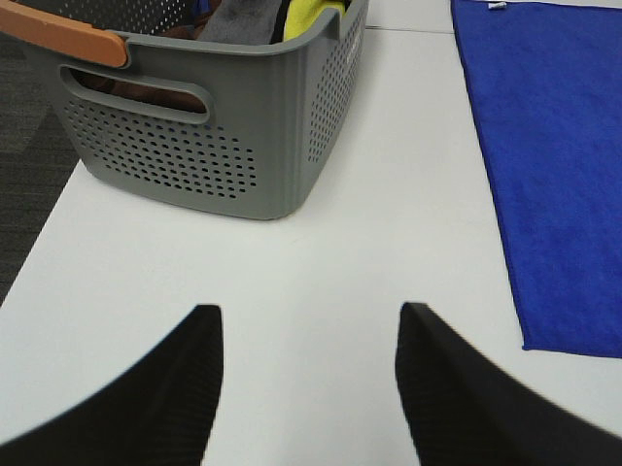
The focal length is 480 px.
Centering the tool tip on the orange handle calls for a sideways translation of 15.7cm left.
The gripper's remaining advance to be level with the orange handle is 24.9cm.
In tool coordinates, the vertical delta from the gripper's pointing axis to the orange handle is 6.6cm up.
